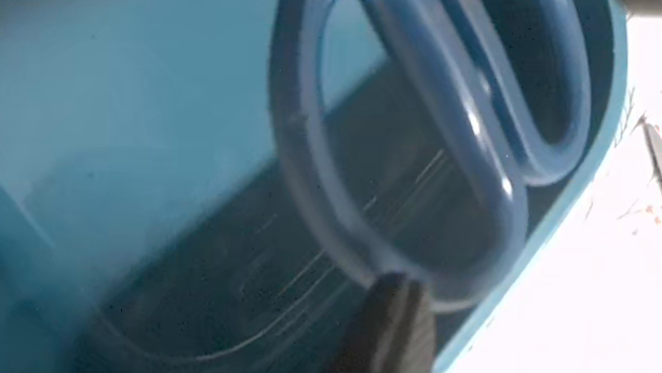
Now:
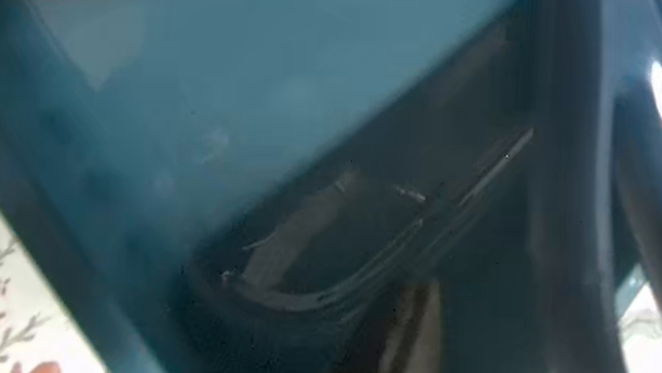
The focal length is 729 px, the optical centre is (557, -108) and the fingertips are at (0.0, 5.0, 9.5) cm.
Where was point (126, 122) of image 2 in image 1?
[16, 194]
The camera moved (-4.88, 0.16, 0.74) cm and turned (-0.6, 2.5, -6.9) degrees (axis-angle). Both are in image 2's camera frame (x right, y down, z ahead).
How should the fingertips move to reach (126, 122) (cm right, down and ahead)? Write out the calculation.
Same point in image 1: (16, 194)
Lens distortion: small
With the camera's turn undone = (16, 194) rotated by (0.6, -2.5, 6.9) degrees = (-66, 125)
Parallax in x = -66 − 126 = -192 px
Pixels from centre = -66 − 557 = -623 px
Depth = (focal length × move right − pixels from centre × move ahead) / parallax = (729 × (-4.88) − (-623) × 0.74) / (-192) = (-3557.52 − (-461.02)) / (-192) = -3096.5 / (-192) = 16.1 cm
Right of the camera ≈ -9.5 cm
Down from the camera ≈ 4.8 cm
Offset = (right, down, depth) − fingertips = (-9.5, 4.8, 16.1) − (0.0, 5.0, 9.5) = (-9.5, -0.2, 6.6) cm
Between the fingers? no
